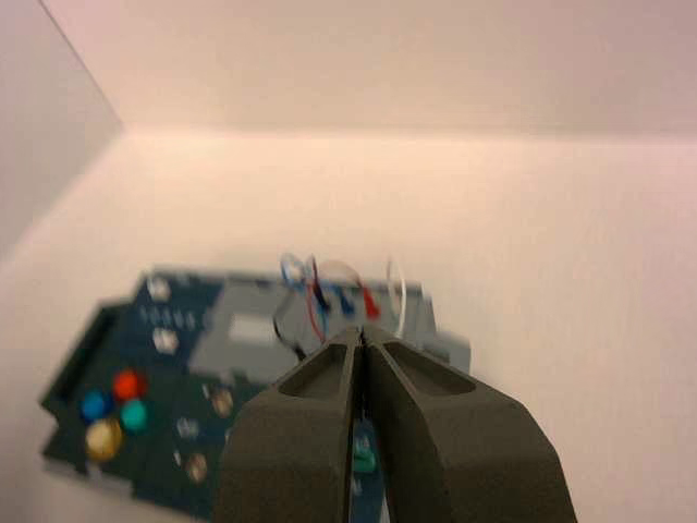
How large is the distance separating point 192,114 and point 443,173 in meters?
0.47

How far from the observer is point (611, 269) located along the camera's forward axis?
47.9 cm

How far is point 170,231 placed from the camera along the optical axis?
0.68 m

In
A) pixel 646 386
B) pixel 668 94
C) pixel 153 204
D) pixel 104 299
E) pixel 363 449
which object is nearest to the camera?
pixel 363 449

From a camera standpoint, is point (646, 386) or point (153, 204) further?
point (153, 204)

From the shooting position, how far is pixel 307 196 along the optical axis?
0.66 metres

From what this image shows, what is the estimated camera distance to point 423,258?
54.4 centimetres

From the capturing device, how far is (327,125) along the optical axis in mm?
730

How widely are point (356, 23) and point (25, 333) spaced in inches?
24.01

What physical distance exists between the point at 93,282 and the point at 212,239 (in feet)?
0.61

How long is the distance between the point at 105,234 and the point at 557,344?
2.151ft

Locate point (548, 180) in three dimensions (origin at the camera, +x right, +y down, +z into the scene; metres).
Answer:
(0.244, -0.099, 0.575)

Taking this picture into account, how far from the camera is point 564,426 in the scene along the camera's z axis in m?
0.40

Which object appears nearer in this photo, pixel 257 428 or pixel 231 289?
pixel 257 428

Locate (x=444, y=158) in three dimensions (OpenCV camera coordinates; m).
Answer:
(0.131, -0.141, 0.641)

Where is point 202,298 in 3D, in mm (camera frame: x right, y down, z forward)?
(-150, 37, 467)

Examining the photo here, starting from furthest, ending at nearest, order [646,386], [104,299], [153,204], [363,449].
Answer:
[153,204] > [104,299] > [646,386] > [363,449]

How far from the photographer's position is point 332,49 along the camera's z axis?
2.031 feet

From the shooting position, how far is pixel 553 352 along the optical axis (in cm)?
44.0

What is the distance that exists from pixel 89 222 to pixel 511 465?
82.0 cm

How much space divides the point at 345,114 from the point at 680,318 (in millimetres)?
493

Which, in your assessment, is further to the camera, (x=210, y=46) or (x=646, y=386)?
(x=210, y=46)

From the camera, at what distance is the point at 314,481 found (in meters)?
0.07
